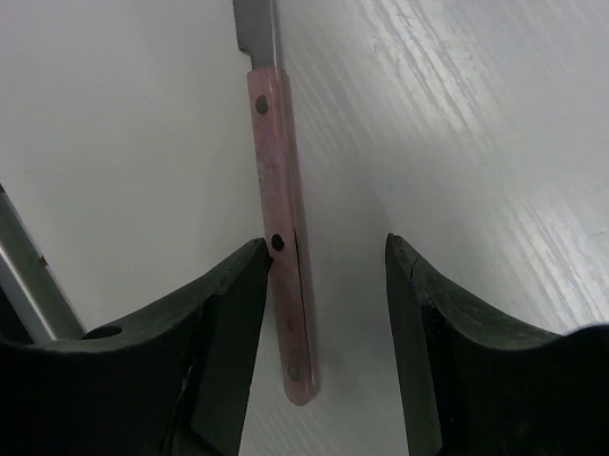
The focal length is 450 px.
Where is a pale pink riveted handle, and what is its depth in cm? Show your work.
Position in the image: (273, 142)
Edge pixels: (266, 67), (304, 403)
Span in the image = sqrt((304 - 266)^2 + (403 - 67)^2) = 338 px
Real span ≈ 11.4 cm
Depth = focal length * real span / span in the image = 450 * 11.4 / 338 = 15.2 cm
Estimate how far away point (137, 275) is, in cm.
16.2
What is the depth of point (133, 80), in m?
0.156
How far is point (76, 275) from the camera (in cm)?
16.6
